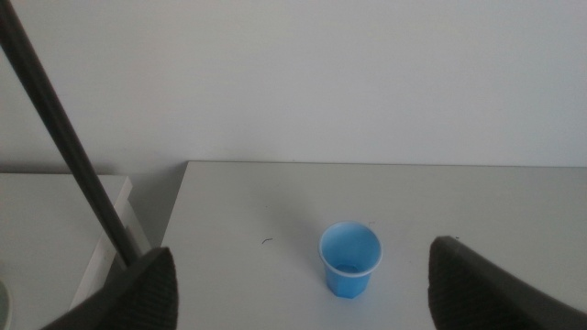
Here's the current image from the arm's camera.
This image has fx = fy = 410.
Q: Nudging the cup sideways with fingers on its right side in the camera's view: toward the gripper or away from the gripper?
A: toward the gripper
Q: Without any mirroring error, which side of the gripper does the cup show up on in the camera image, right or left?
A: right
